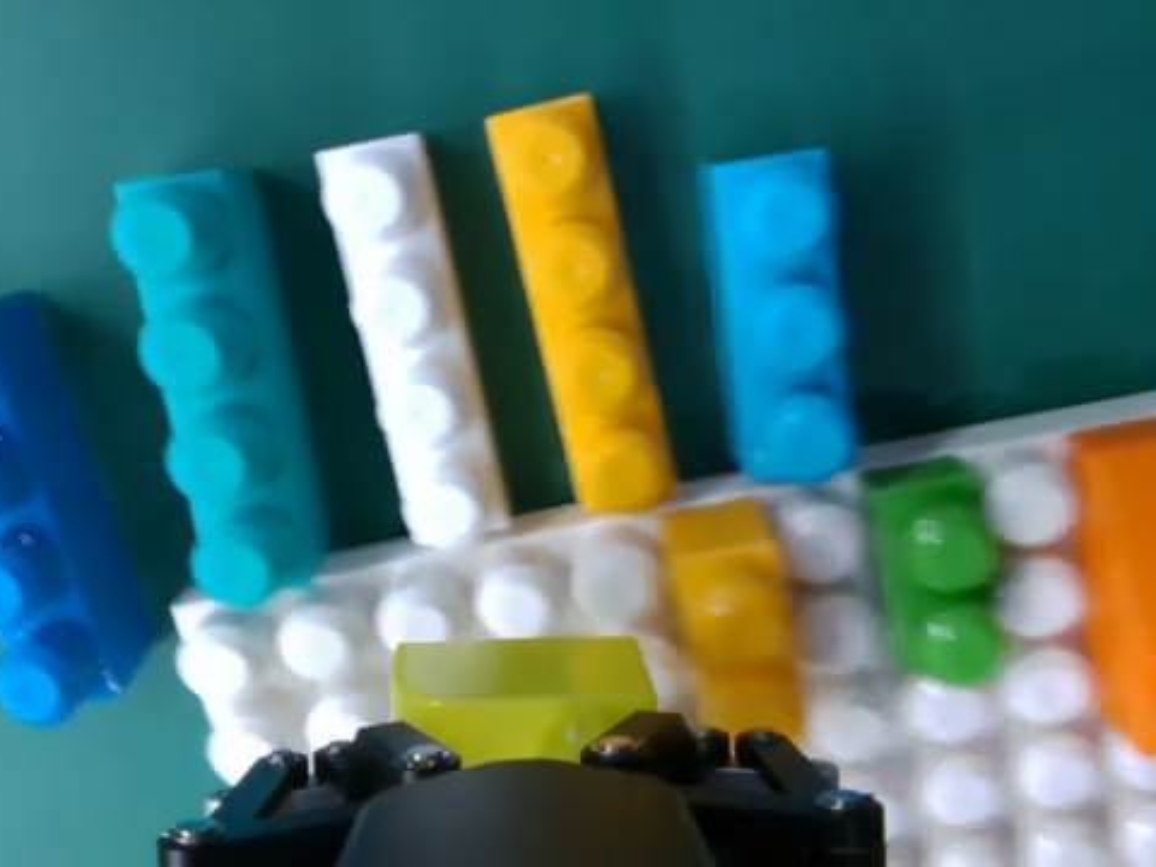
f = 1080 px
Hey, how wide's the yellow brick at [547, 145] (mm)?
Approximately 32 mm
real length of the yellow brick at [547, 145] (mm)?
Approximately 122 mm
